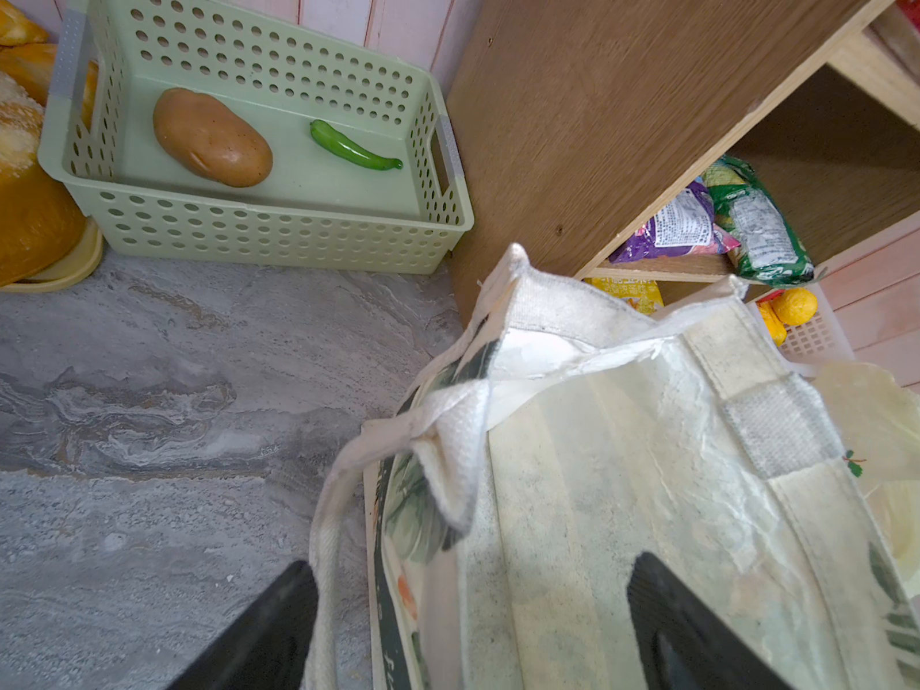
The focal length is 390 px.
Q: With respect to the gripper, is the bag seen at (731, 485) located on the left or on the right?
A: right
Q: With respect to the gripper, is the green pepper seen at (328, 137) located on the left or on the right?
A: left
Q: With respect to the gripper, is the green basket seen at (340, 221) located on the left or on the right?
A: left
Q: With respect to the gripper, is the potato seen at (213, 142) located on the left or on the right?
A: left
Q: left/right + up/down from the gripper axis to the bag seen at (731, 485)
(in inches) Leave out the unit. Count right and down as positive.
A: 5.0, 1.9
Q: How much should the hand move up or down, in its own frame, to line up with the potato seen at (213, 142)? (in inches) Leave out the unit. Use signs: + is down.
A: -3.7
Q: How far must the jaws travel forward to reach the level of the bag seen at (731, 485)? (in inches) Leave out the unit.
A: 3.0
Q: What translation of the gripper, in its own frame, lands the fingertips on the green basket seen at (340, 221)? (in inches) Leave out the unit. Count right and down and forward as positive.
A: -4.1, -1.5, 10.5
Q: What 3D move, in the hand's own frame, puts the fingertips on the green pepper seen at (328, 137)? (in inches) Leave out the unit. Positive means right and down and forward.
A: -5.8, -3.9, 15.8
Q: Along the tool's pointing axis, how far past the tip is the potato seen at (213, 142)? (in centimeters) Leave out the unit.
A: 30.2
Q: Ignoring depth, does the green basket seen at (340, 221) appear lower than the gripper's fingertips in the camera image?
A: no
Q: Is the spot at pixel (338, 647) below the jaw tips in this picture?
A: yes
